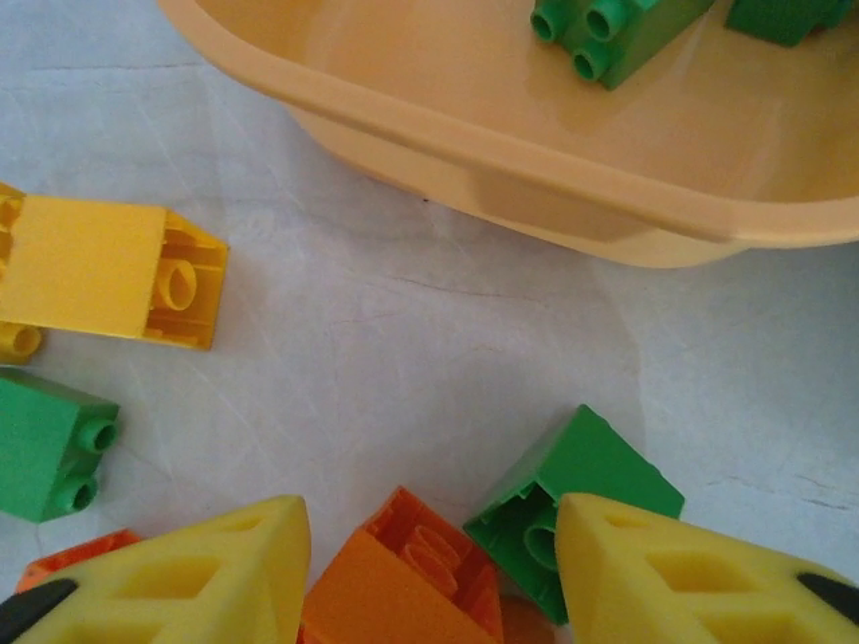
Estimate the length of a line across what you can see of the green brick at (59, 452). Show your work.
Actual size ≈ 3.4 cm
Edges: (59, 385), (59, 515)
Size in pixels = 515 - 385 = 130 px
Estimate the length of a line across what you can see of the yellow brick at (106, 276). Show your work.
Actual size ≈ 3.1 cm
Edges: (99, 333), (117, 204)
Size in pixels = sqrt((117 - 99)^2 + (333 - 204)^2) = 130 px
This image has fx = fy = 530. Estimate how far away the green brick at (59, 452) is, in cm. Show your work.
Distance = focal length * actual size / size in pixels = 530 * 3.4 / 130 = 13.9 cm
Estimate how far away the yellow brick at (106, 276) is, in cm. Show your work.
Distance = focal length * actual size / size in pixels = 530 * 3.1 / 130 = 12.6 cm
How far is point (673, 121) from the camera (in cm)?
14.2
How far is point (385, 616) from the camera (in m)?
0.090
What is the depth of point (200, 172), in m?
0.158
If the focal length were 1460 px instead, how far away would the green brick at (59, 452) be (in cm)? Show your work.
Distance = focal length * actual size / size in pixels = 1460 * 3.4 / 130 = 38.2 cm
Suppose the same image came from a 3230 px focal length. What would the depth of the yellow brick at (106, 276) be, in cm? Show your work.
Distance = focal length * actual size / size in pixels = 3230 * 3.1 / 130 = 77.0 cm
